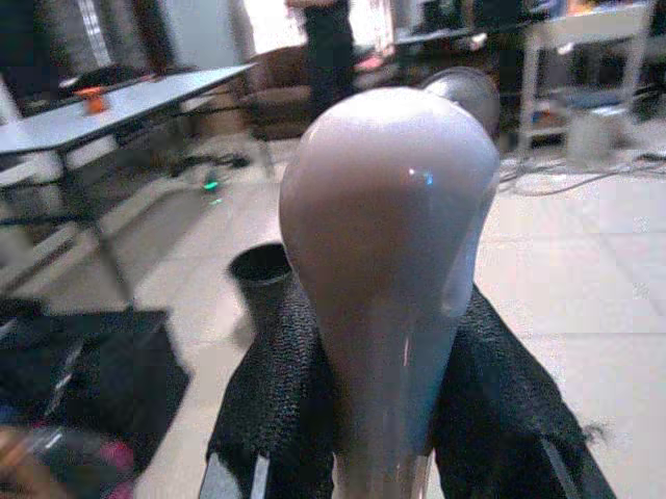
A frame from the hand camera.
**Along the viewing direction, how far away is point (549,382)?**
2.5 inches

**Depth of point (128,339) from the viewer?**
38.4 inches

**Find which of point (388,414) and point (72,146) lies farther from the camera.**
point (72,146)

**How far back from the lens is point (373,415)?**
2.6 inches

**How far is point (72,146) to point (318,331)?**
49.8 inches

